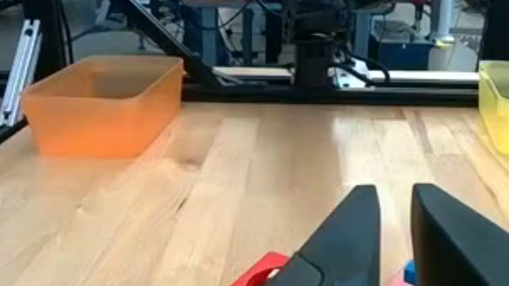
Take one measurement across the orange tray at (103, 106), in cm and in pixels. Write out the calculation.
Real size ≈ 18.5 cm
Opposite edges: (22, 106), (180, 106)
Size in pixels = 180 - 22 = 158 px
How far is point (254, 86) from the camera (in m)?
0.77
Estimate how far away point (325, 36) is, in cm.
73.8
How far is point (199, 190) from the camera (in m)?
0.52
